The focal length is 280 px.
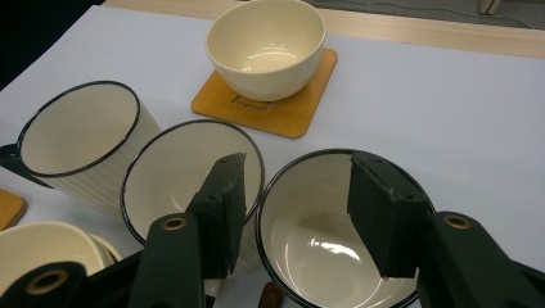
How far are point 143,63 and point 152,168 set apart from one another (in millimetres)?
256

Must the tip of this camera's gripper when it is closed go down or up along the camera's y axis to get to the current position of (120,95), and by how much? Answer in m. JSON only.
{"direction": "up", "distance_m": 0.054}

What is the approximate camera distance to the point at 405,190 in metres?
0.074

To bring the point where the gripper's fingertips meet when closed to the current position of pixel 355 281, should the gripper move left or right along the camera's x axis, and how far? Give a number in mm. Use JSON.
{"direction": "right", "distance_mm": 52}

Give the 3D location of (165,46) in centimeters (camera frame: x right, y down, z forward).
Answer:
(-15.2, -15.3, 39.5)

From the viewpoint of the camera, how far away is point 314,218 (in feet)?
0.748

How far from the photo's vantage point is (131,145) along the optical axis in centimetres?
19.1

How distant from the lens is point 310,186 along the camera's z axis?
188 mm

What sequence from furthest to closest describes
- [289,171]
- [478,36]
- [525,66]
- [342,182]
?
[478,36] > [525,66] > [342,182] > [289,171]

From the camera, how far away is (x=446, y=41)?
1.213 ft

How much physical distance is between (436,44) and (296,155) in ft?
0.861

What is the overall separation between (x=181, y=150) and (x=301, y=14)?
0.203 m

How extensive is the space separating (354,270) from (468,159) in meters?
0.149

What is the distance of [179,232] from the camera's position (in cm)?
6.4

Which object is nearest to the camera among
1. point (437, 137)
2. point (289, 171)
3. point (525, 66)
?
point (289, 171)

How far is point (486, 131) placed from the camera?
26.5 centimetres

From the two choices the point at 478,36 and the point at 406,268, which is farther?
the point at 478,36

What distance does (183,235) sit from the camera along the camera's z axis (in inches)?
2.49

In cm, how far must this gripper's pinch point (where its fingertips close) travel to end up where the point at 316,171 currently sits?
6.4

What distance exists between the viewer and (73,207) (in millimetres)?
272

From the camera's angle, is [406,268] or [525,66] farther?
[525,66]

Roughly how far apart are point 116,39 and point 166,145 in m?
0.331

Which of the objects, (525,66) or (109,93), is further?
(525,66)

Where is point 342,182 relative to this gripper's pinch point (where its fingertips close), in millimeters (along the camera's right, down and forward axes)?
(38, 13, 74)

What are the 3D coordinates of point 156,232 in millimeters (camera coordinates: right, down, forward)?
(-27, 18, 64)

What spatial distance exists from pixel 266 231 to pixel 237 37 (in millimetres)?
240

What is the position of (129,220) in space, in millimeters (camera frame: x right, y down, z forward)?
(-79, 36, 153)
